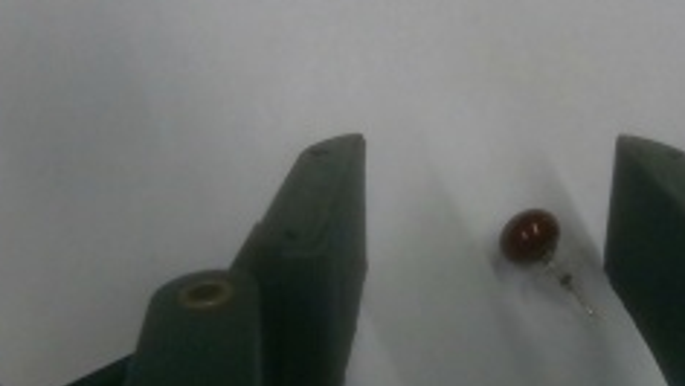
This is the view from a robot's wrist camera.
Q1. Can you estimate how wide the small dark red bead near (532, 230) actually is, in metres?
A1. The small dark red bead near (532, 230): about 0.011 m.

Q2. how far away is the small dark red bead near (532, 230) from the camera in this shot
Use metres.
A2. That's 0.114 m.

